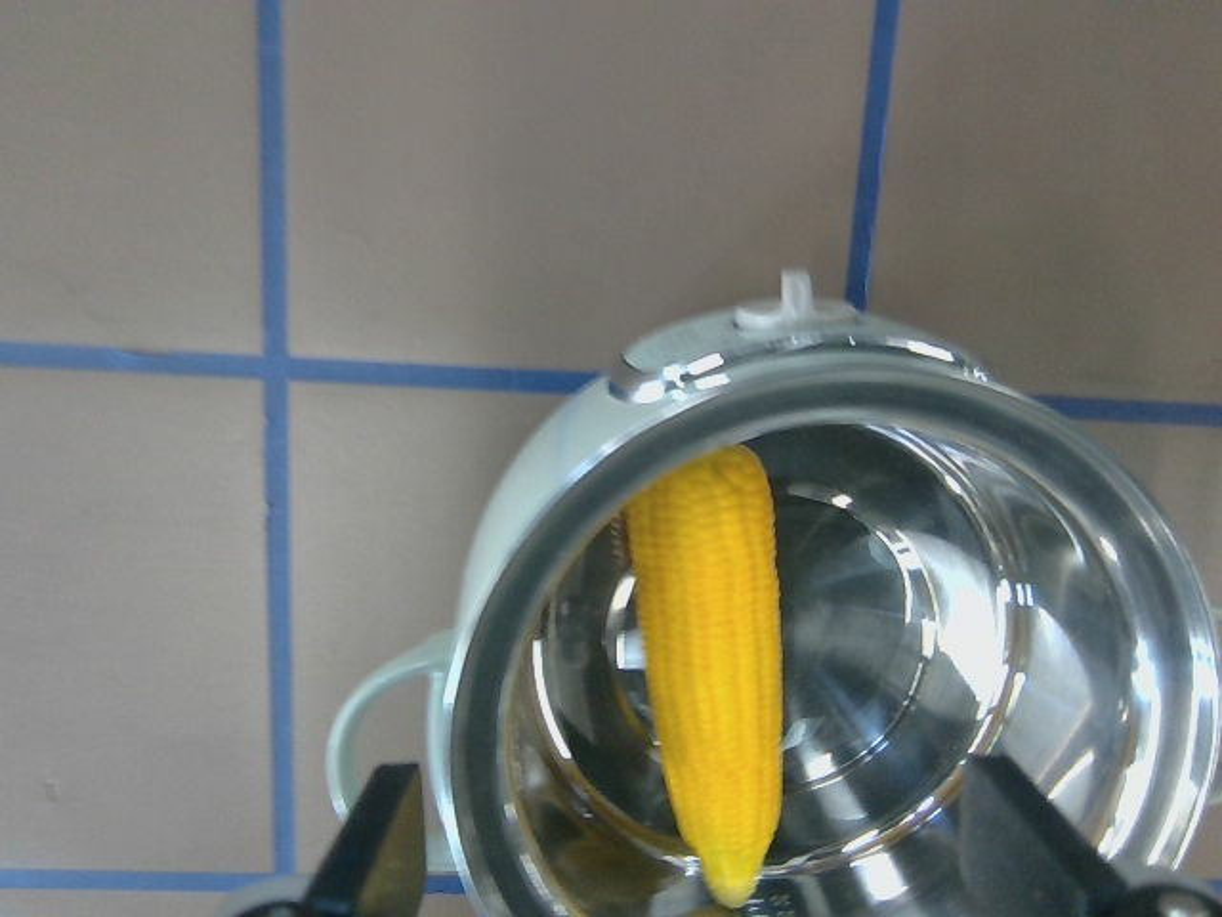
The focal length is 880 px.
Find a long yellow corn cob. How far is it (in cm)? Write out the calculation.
Pixel: (701, 530)
Edge pixels: (648, 685), (779, 672)
Span in the image = √((779 - 648)² + (685 - 672)²) = 132 px
Actual span ≈ 4.6 cm
Depth = focal length × actual span / span in the image = 880 × 4.6 / 132 = 30.7 cm
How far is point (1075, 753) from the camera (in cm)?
30.3
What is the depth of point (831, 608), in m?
0.365
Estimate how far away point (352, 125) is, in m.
0.345
